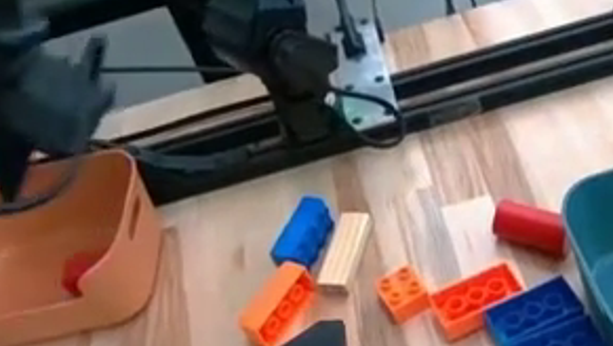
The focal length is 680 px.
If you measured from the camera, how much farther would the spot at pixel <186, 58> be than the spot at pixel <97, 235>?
~0.365 m

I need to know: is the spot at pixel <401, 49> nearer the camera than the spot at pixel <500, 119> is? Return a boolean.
false

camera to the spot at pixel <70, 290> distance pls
~0.614 m

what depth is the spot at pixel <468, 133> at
~0.644 m

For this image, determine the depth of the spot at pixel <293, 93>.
~0.641 m

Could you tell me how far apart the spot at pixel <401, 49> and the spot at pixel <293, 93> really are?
~0.192 m

